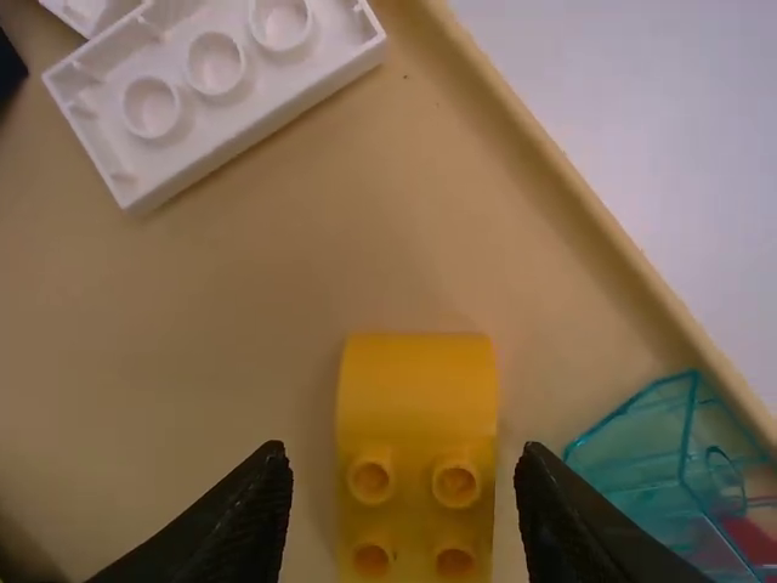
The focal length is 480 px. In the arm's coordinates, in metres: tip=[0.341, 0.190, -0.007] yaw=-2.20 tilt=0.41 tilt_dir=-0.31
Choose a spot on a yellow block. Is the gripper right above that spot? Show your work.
Yellow block: at (415, 402)
Where the gripper would land: (401, 468)
Error right in the image ~ 0.003 m
Error up in the image ~ 0.016 m
Image right, in the arm's axes = (cos(yaw), sin(yaw)) = (cos(-2.20), sin(-2.20)) = (-0.589, -0.808)
Image up, in the arm's axes = (-sin(yaw), cos(yaw)) = (0.808, -0.589)
Move = error right * image right + error up * image up = 0.003 * (-0.589, -0.808) + 0.016 * (0.808, -0.589) = (0.011, -0.012) m
New position = tip + move = (0.341, 0.190) + (0.011, -0.012) = (0.352, 0.178) m
Distance to move = sqrt(0.011**2 + (-0.012)**2) = 0.016 m
Lined up (within 0.02 m)? 0.016 < 0.02, so yes
